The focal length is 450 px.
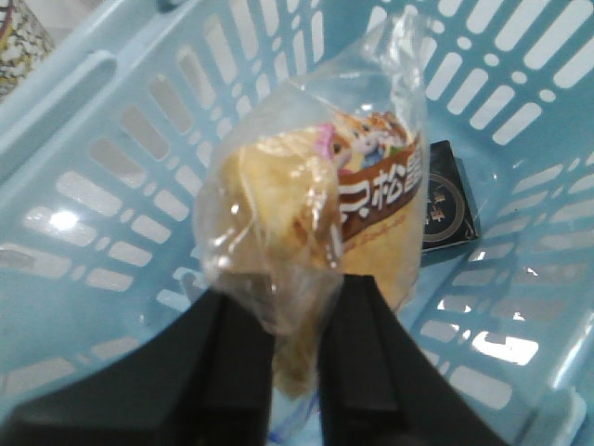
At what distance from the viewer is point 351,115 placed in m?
0.14

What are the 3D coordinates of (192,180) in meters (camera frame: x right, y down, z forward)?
(-0.069, -0.014, 0.298)

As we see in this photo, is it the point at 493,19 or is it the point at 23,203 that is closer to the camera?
the point at 23,203

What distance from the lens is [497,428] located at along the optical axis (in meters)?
0.16

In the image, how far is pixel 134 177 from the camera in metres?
0.24

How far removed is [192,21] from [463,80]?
0.18 meters

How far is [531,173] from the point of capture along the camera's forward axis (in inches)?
11.85

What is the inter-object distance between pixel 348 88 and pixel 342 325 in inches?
3.18

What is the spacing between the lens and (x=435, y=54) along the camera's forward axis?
11.72 inches

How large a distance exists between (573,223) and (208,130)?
0.20m

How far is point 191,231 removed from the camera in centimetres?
33.6

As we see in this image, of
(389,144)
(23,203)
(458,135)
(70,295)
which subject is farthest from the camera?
(458,135)

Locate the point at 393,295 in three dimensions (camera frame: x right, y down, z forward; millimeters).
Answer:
(33, 32, 155)

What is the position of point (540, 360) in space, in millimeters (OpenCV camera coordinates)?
(89, 58, 168)

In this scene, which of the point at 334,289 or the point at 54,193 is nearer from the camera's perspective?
the point at 334,289

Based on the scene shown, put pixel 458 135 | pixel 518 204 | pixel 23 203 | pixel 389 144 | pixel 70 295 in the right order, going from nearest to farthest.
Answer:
pixel 389 144 → pixel 23 203 → pixel 70 295 → pixel 518 204 → pixel 458 135

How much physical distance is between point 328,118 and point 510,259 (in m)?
0.17

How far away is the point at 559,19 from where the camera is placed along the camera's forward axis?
227 millimetres

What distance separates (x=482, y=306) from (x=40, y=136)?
0.22m

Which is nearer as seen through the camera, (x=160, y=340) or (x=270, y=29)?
(x=160, y=340)

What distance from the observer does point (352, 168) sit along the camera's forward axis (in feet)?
0.41

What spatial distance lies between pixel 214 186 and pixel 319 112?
0.04m

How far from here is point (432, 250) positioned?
309mm
